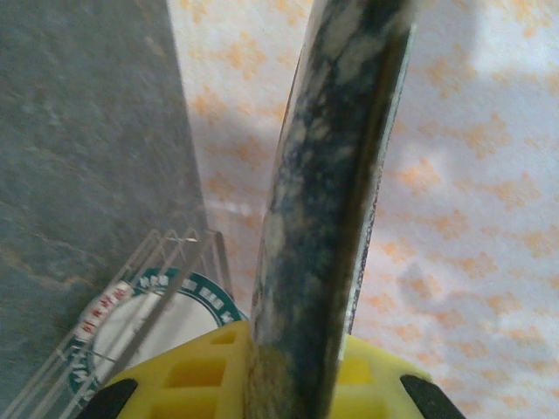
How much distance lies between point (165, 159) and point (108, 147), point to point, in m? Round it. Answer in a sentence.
The vector from point (165, 159) to point (108, 147) has a length of 0.11 meters.
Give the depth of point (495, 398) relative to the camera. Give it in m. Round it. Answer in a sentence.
The distance between the lens and point (495, 398) is 0.72 meters.
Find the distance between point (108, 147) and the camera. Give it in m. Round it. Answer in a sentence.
Measured from the camera, point (108, 147) is 0.37 meters away.
